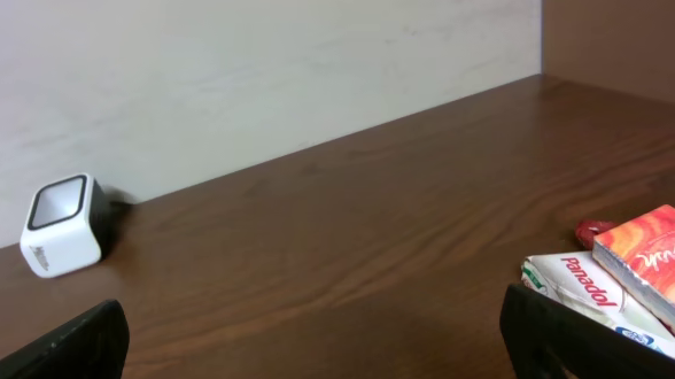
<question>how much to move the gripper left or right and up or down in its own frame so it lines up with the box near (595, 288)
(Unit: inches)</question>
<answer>7.4 inches right; 3.4 inches down</answer>
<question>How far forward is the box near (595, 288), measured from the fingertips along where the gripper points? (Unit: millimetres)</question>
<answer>120 millimetres</answer>
